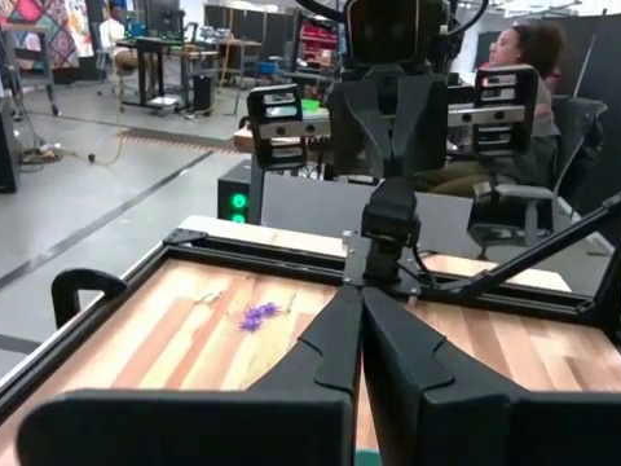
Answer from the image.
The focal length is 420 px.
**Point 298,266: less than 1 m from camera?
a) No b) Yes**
b) Yes

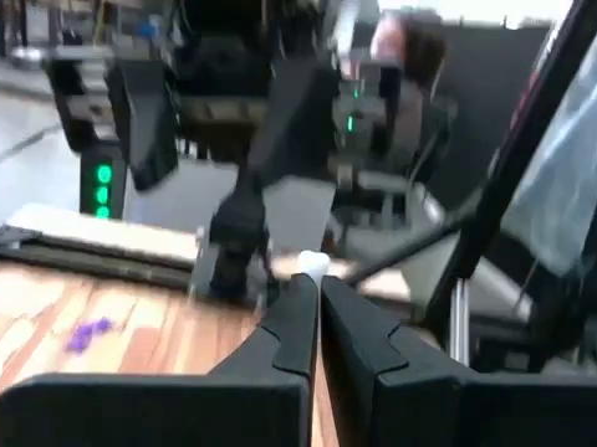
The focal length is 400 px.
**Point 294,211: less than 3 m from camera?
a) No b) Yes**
b) Yes

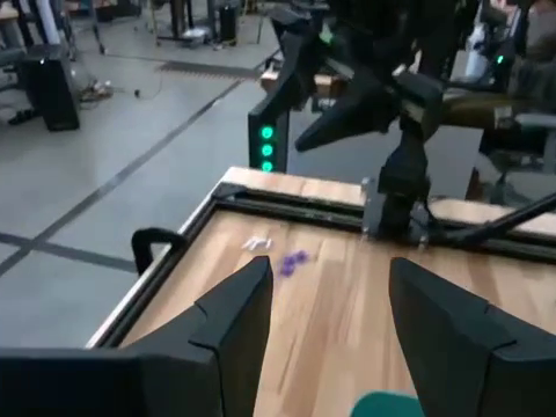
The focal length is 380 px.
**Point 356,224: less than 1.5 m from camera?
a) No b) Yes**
b) Yes

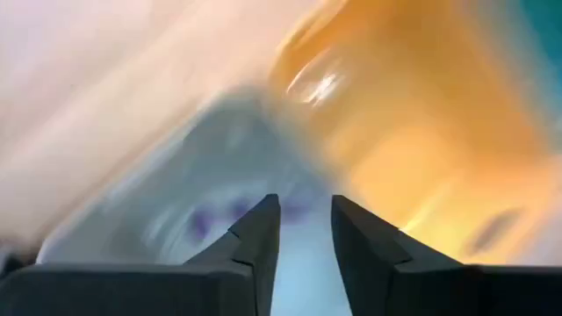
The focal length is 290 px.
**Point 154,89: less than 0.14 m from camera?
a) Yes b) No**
b) No

